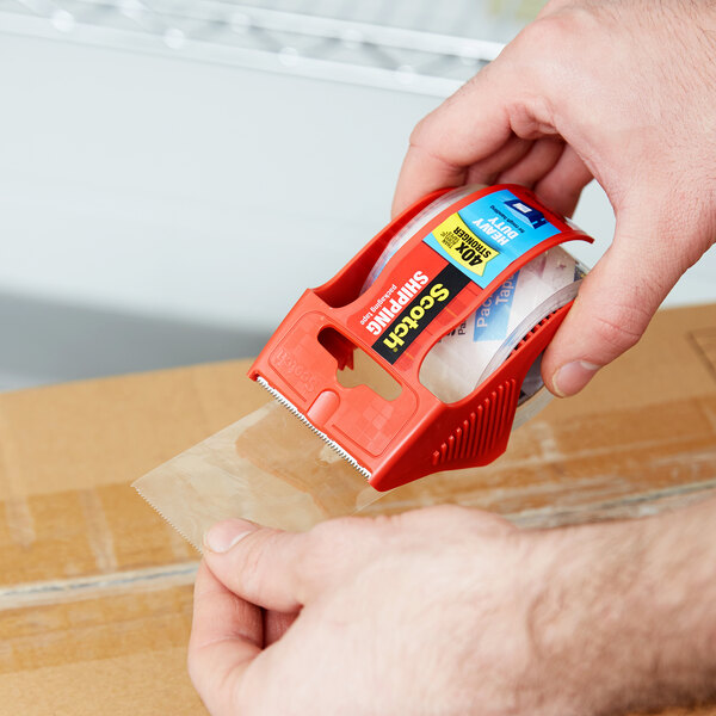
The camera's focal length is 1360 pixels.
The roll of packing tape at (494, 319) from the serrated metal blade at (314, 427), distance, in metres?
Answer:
0.069 m
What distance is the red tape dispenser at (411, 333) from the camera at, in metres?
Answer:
Approximately 0.442 m.
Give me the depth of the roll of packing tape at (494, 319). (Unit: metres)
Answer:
Somewhere near 0.446 m.
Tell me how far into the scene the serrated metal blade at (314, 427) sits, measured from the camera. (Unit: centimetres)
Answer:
Close to 44.2 cm.
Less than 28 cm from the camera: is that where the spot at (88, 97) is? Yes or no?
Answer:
No
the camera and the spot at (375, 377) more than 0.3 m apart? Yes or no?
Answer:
Yes
